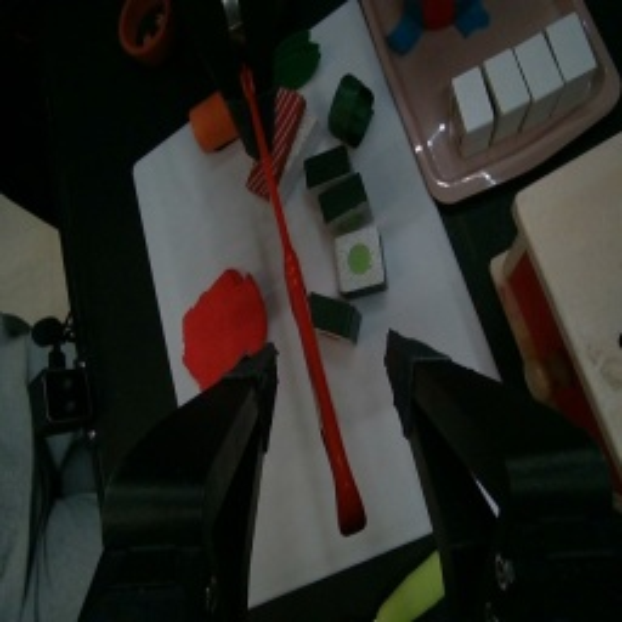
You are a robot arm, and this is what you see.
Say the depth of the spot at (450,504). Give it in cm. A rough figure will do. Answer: I'd say 11 cm.
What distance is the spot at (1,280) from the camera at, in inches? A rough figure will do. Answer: Depth: 49 in.
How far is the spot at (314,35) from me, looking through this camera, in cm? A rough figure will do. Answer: Somewhere near 36 cm.
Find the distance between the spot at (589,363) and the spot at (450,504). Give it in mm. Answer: They're about 120 mm apart.
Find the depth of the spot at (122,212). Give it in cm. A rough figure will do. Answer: Around 40 cm.
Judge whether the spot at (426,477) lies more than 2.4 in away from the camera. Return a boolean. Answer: True
